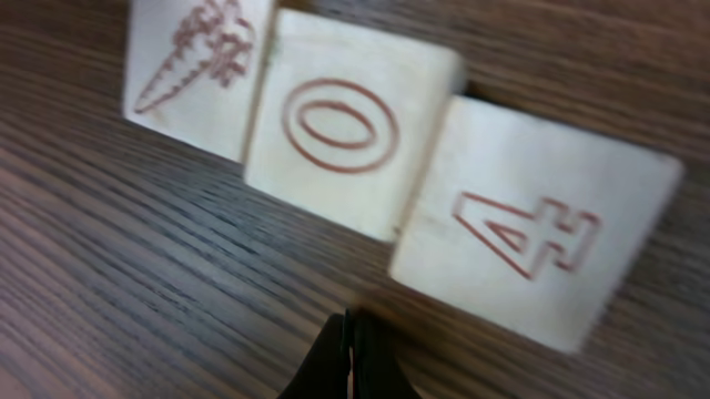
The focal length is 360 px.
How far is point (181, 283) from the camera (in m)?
0.115
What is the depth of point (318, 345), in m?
0.073
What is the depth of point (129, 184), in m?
0.115
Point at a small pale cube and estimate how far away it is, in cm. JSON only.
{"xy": [544, 197], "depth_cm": 4.8}
